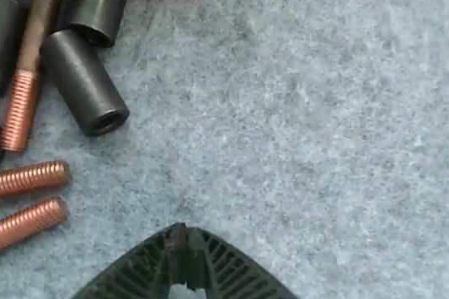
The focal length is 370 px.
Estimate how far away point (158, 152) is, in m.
0.142
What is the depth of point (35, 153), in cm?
14.3
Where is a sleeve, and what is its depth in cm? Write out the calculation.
Location: (85, 80)
Endpoints: (55, 32), (110, 130)
Span in the image = sqrt((110 - 55)**2 + (130 - 32)**2) = 112 px
Real span ~ 4.0 cm
Distance = focal length * real span / span in the image = 370 * 4.0 / 112 = 13.2 cm
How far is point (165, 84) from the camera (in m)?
0.144
